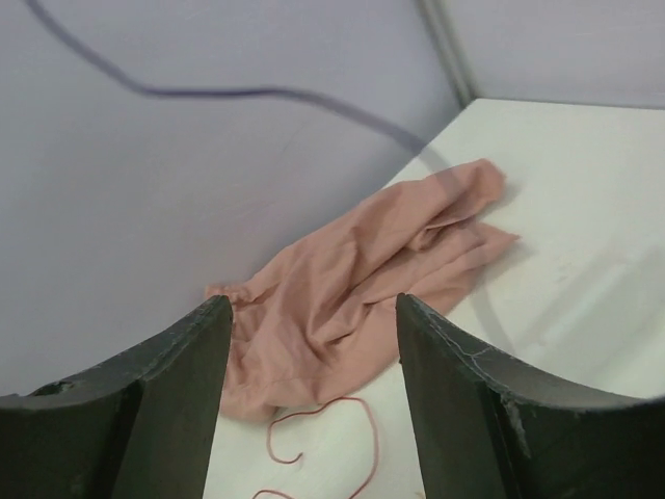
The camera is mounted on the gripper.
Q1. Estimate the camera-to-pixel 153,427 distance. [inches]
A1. about 3.1 inches

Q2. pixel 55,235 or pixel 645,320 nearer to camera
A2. pixel 645,320

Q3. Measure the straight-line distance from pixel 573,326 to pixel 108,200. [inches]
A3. about 20.9 inches

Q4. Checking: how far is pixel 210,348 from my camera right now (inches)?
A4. about 4.6 inches

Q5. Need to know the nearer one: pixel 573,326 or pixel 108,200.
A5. pixel 573,326

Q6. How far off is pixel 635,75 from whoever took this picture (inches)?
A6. about 21.6 inches

